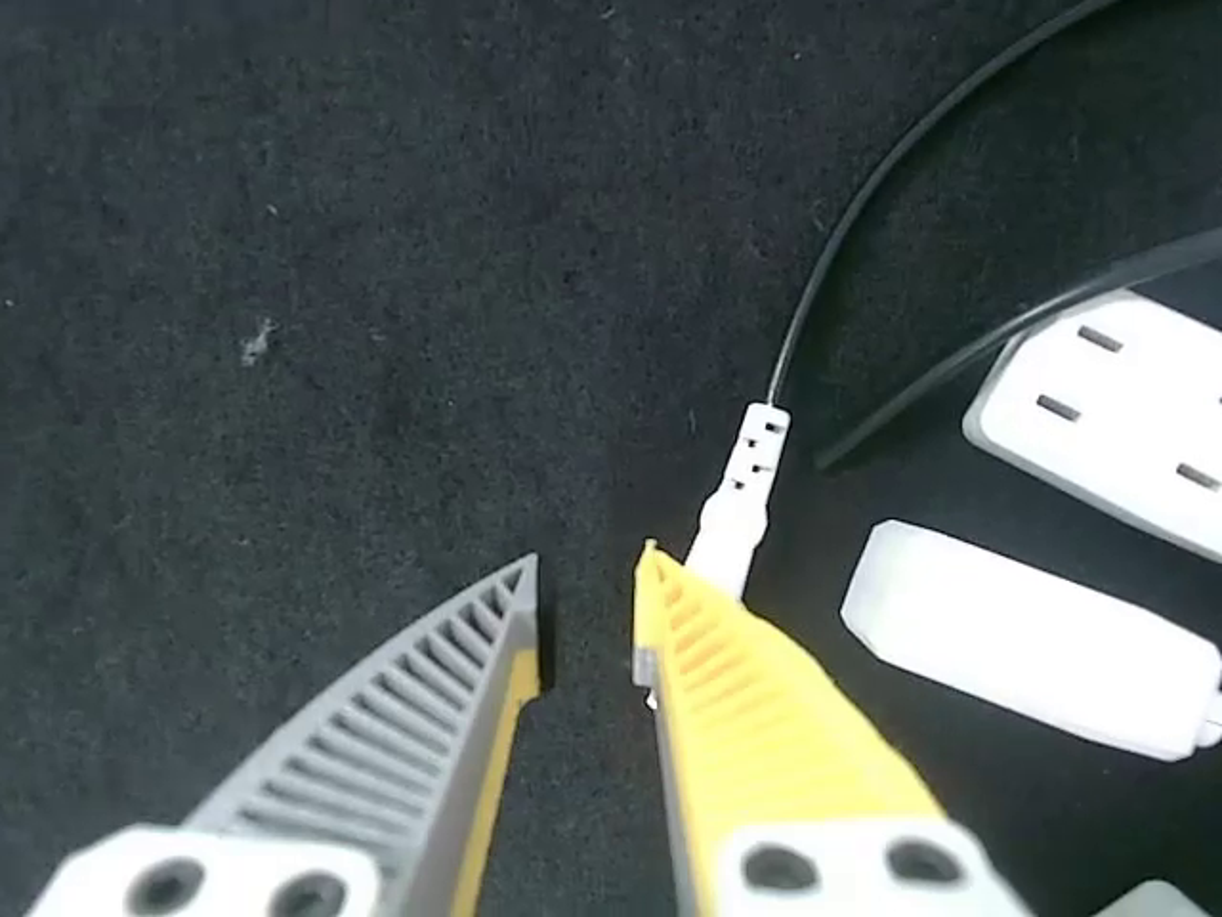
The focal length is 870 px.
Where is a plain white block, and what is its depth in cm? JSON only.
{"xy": [1041, 627], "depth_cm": 12.6}
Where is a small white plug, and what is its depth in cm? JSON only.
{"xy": [736, 501], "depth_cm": 14.3}
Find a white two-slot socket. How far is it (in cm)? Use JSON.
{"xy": [1098, 402], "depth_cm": 13.4}
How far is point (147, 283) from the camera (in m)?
0.17
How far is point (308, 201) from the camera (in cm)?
16.5
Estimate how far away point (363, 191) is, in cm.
16.4
